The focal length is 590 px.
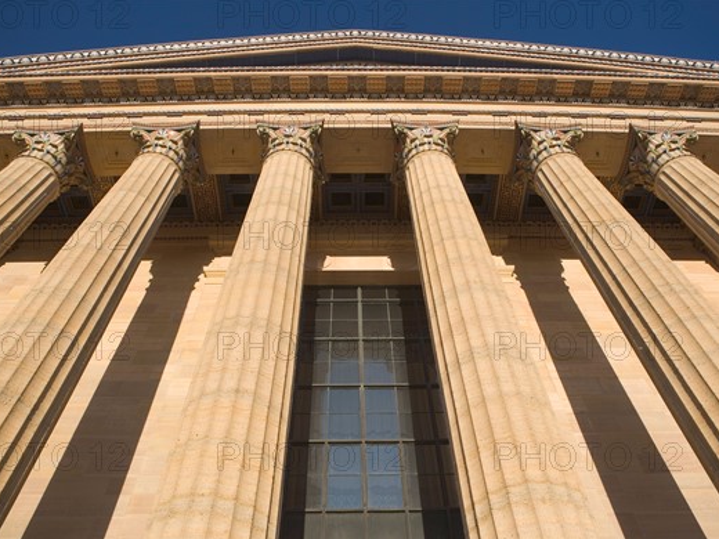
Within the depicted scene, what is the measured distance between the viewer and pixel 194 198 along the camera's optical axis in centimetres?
2448

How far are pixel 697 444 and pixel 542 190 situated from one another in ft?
32.8

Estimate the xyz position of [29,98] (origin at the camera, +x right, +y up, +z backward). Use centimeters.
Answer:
(-1279, 662, -2274)

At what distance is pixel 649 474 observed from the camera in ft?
52.6

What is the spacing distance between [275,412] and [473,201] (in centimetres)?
1736

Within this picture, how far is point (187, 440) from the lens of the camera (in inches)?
407

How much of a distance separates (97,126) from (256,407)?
14.9 meters

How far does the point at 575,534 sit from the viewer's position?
29.1ft

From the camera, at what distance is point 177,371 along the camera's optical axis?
61.7 feet

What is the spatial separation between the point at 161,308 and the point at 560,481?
1586 centimetres

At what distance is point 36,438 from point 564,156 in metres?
16.9

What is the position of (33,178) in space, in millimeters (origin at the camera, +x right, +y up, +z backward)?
(-10086, 2805, -18163)

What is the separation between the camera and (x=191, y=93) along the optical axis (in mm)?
22908

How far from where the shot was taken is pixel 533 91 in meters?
23.2

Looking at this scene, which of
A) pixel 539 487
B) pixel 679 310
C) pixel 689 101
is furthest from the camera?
pixel 689 101

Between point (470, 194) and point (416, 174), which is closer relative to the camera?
point (416, 174)

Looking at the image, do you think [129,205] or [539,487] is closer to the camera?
[539,487]

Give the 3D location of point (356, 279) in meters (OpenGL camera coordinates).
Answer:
(-0.14, -0.41, -23.34)

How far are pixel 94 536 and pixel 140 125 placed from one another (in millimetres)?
13512

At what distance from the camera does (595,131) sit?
21.6m

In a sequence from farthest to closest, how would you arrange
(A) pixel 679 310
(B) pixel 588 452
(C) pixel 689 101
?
(C) pixel 689 101
(B) pixel 588 452
(A) pixel 679 310

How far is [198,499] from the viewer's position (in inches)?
361

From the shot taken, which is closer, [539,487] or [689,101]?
[539,487]
